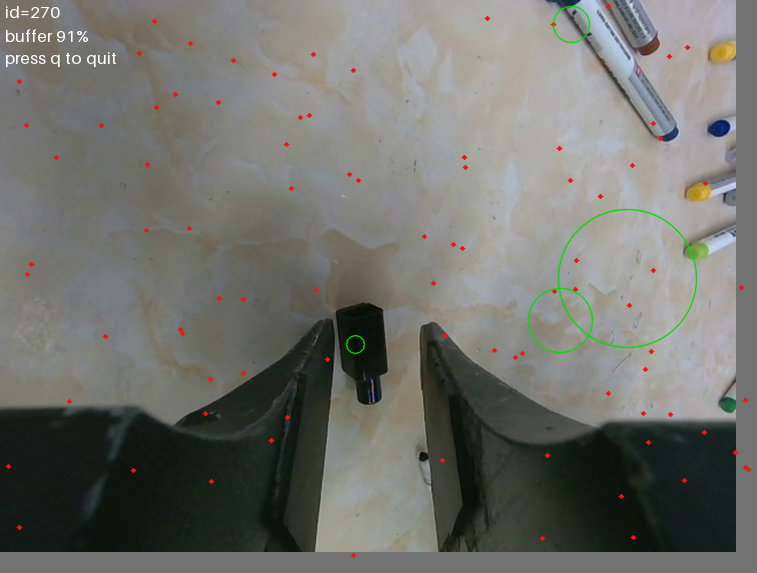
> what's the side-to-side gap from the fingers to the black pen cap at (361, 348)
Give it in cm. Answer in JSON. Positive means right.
{"right_cm": -0.5}
